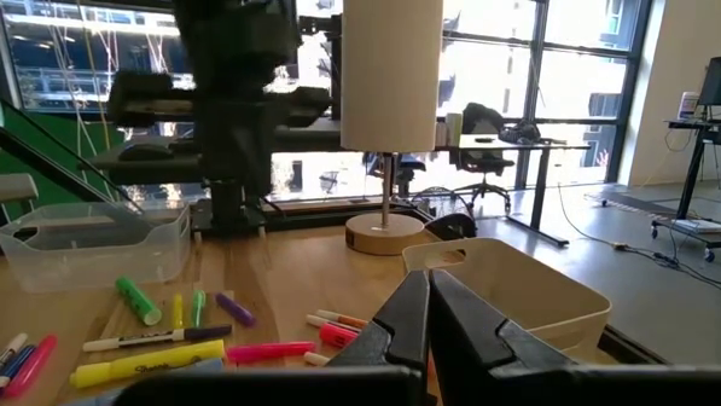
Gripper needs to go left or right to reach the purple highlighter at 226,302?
left

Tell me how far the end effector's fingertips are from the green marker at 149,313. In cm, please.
43.7

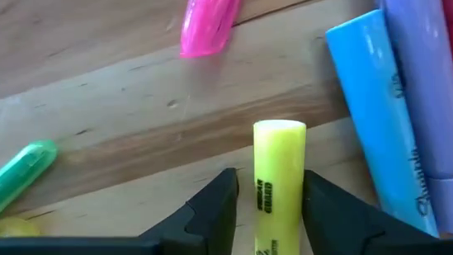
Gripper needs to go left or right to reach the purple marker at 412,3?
right

